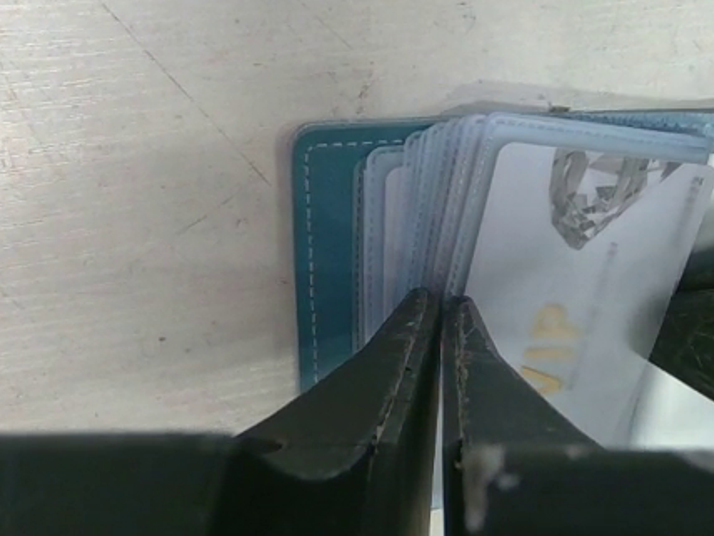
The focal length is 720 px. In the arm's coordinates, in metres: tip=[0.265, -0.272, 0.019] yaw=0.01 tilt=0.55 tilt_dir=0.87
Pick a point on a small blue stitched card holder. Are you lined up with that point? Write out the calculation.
Small blue stitched card holder: pixel (336, 146)
Where the gripper would land: (421, 276)
Offset right in the picture ≈ -0.017 m
Offset up in the picture ≈ 0.033 m
Picture right, in the arm's axes = (cos(yaw), sin(yaw)) = (cos(0.01), sin(0.01)) = (1.000, 0.010)
Picture up, in the arm's axes = (-sin(yaw), cos(yaw)) = (-0.010, 1.000)
Move = offset right · picture right + offset up · picture up = -0.017 · (1.000, 0.010) + 0.033 · (-0.010, 1.000) = (-0.017, 0.033) m
Goal = tip + move = (0.265, -0.272) + (-0.017, 0.033) = (0.248, -0.239) m
Length of the move = √((-0.017)² + 0.033²) = 0.037 m
Lined up (within 0.02 m)? 0.037 ≥ 0.02, so no
